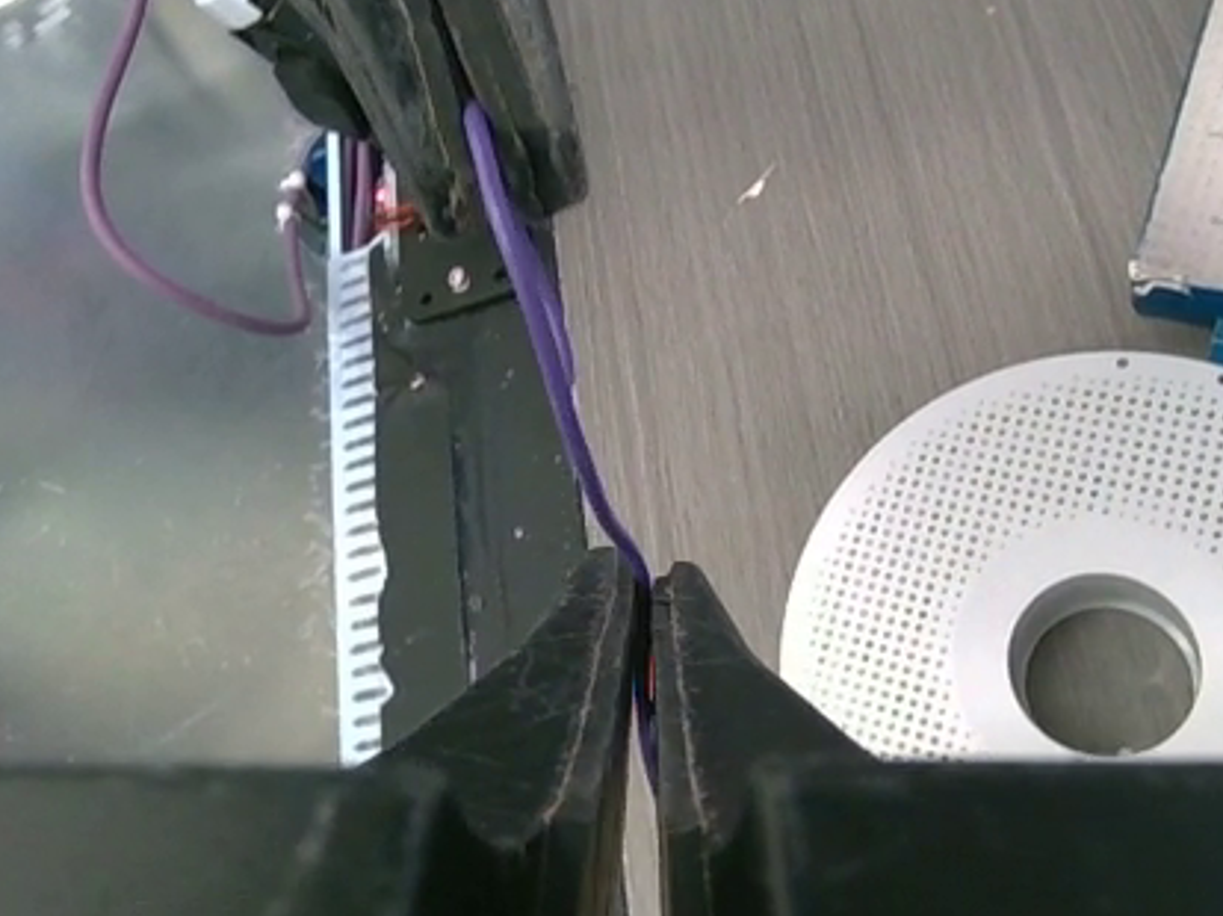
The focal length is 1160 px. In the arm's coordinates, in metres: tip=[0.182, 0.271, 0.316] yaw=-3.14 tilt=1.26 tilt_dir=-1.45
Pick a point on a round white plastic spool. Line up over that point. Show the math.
Round white plastic spool: pixel (1165, 489)
Where the gripper would land: (942, 775)
Offset right in the picture ≈ 0.082 m
Offset up in the picture ≈ 0.076 m
Picture right, in the arm's axes = (cos(yaw), sin(yaw)) = (cos(-3.14), sin(-3.14)) = (-1.000, -0.002)
Picture up, in the arm's axes = (-sin(yaw), cos(yaw)) = (0.002, -1.000)
Move = offset right × picture right + offset up × picture up = 0.082 × (-1.000, -0.002) + 0.076 × (0.002, -1.000) = (-0.082, -0.076) m
Goal = tip + move = (0.182, 0.271) + (-0.082, -0.076) = (0.100, 0.195) m
Distance to move = √((-0.082)² + (-0.076)²) = 0.112 m
Lined up already (within 0.02 m)? 0.112 ≥ 0.02, so no
